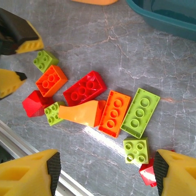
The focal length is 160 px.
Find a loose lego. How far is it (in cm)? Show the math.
Location: (115, 107)
Edges: (107, 133), (121, 93)
Apparent span = √((121 − 107)² + (133 − 93)²) = 42 px
Physical span ≈ 6.3 cm
Distance = focal length × physical span / apparent span = 160 × 6.3 / 42 = 24.0 cm
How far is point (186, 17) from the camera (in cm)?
20.5
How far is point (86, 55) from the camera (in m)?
0.266
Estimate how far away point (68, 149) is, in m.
0.278
